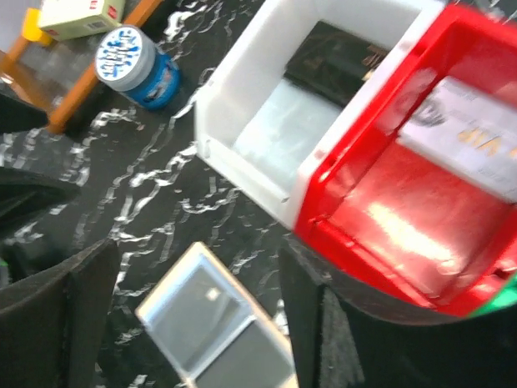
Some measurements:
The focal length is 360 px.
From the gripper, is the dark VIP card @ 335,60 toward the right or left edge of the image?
Right.
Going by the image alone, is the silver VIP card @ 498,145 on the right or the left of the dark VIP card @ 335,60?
Right.
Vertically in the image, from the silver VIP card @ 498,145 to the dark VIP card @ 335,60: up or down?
Up.
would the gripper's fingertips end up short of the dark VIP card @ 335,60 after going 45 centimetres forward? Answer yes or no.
No.
